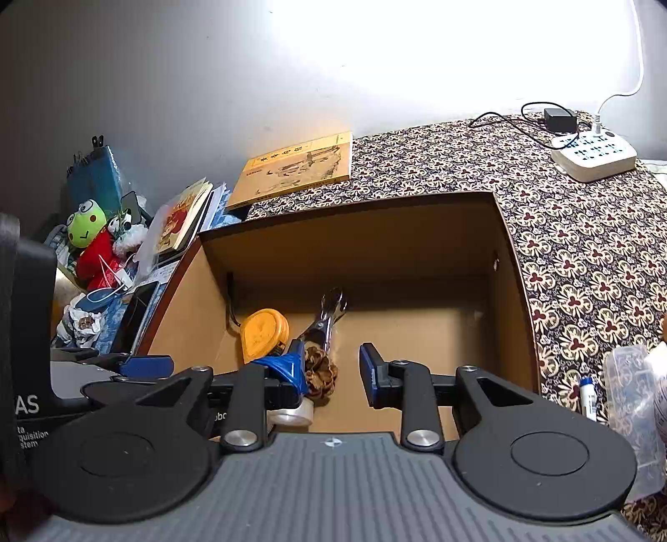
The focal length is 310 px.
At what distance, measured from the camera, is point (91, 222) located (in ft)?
1.96

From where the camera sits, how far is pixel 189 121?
601 mm

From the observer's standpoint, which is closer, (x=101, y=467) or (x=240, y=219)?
(x=101, y=467)

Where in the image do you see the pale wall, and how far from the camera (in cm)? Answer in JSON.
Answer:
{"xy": [209, 84], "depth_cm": 53.9}

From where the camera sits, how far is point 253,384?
3.16 inches

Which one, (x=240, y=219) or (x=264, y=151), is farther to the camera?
(x=264, y=151)

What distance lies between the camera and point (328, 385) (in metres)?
0.26

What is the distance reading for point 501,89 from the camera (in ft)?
1.61

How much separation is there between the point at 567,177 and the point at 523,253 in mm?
196

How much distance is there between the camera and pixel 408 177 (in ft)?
1.55

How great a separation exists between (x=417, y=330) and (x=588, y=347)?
0.18 m

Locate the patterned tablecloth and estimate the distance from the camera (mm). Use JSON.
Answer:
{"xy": [584, 259], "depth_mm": 274}

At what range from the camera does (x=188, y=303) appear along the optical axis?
31.4cm

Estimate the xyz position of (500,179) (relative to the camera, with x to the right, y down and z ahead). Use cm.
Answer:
(24.7, -13.7, 40.3)

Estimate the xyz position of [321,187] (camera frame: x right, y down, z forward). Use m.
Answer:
(-0.024, -0.144, 0.523)

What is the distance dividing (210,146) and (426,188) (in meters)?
0.51

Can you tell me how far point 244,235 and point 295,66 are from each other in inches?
16.24

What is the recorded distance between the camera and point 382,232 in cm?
29.5

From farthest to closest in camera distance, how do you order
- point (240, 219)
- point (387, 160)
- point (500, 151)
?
1. point (240, 219)
2. point (387, 160)
3. point (500, 151)
